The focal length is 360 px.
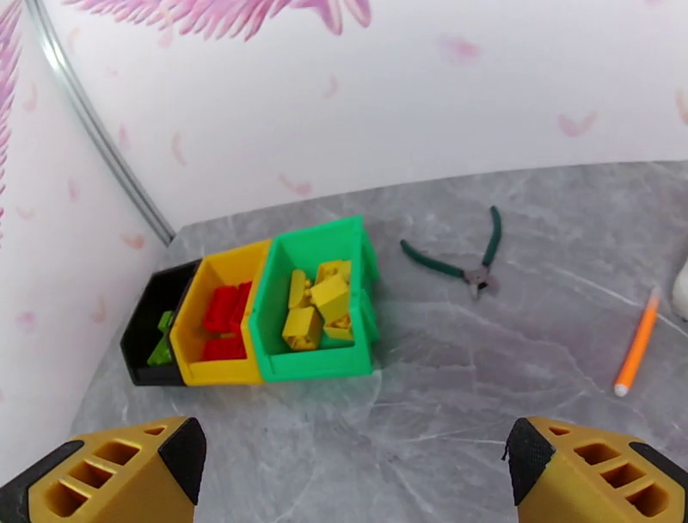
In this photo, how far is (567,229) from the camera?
1.298ft

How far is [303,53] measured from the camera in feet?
1.507

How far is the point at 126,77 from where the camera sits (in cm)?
52.5

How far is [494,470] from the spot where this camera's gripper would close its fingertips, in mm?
231

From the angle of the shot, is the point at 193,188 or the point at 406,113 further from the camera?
the point at 193,188

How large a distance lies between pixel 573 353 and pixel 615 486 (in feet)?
0.916

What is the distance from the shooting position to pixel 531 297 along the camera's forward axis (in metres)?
0.353

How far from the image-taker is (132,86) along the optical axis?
54.0 centimetres

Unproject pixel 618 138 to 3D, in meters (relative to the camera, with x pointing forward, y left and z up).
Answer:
(0.412, -0.410, 0.193)

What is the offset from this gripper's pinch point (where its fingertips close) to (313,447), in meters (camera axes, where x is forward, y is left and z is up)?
(0.233, 0.041, -0.131)

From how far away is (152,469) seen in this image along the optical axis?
6.0 centimetres

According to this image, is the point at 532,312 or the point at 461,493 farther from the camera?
the point at 532,312

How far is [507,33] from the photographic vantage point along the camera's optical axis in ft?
1.202

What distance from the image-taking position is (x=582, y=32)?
1.059ft

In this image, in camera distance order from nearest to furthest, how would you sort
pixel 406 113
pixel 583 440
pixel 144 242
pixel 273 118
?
pixel 583 440
pixel 406 113
pixel 273 118
pixel 144 242

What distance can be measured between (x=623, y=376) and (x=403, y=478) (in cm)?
21.8

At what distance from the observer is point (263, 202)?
0.695 m

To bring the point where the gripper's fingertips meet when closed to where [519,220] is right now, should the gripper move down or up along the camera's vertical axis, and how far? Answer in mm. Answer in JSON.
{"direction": "up", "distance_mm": 106}

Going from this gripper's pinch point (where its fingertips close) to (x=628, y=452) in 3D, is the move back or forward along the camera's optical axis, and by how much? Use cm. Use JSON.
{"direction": "back", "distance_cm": 3.2}

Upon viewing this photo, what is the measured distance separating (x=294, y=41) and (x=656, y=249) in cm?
56.2

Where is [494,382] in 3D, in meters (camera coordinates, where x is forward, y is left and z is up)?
(0.306, -0.132, -0.110)

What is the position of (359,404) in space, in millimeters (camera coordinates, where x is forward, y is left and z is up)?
(342, -6, -139)

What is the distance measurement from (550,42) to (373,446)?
0.526 metres

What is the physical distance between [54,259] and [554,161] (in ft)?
3.079

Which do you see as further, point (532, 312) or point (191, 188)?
point (191, 188)

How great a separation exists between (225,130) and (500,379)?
1.883 ft

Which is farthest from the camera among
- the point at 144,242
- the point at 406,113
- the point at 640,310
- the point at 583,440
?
the point at 144,242
